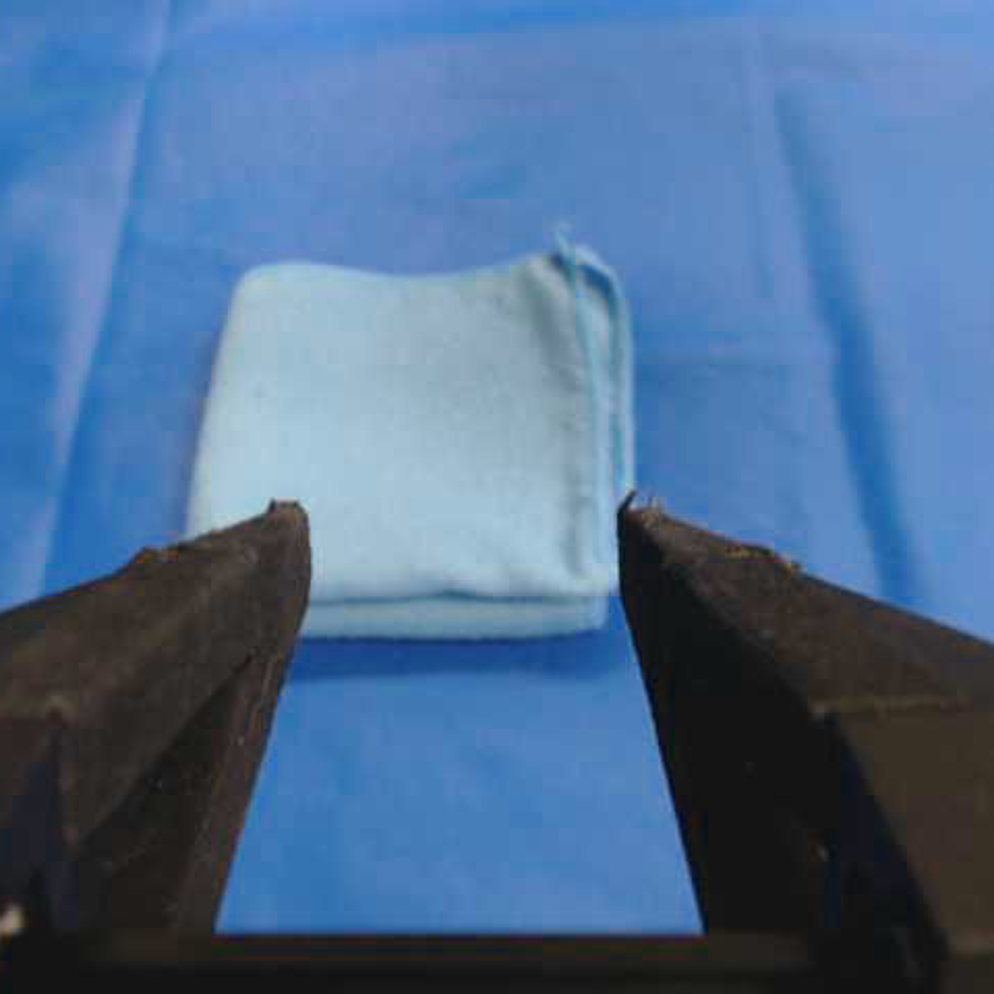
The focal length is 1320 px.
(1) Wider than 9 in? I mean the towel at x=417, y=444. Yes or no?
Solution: No.
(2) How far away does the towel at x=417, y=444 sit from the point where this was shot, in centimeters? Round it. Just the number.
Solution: 46
